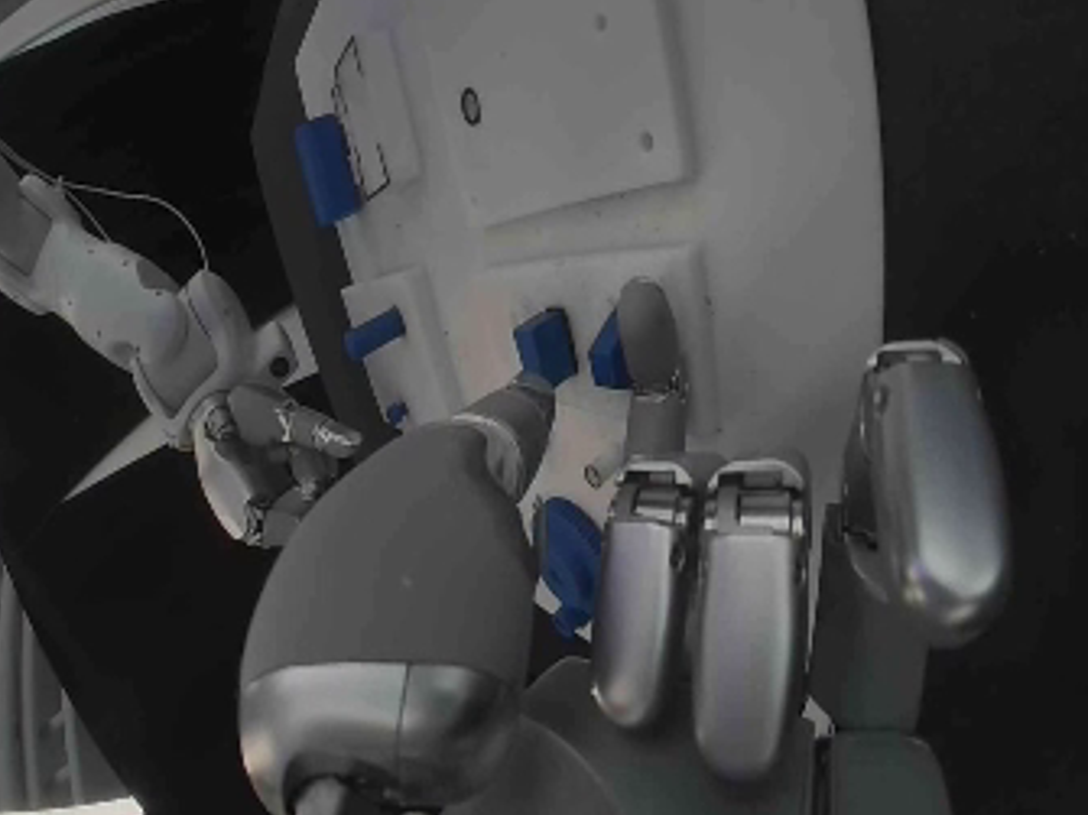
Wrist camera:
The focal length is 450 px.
1. For the peg, is its width over 0.009 m?
yes
2. What's the depth of the peg in this frame, in meters? Round it.
Roughly 0.15 m.
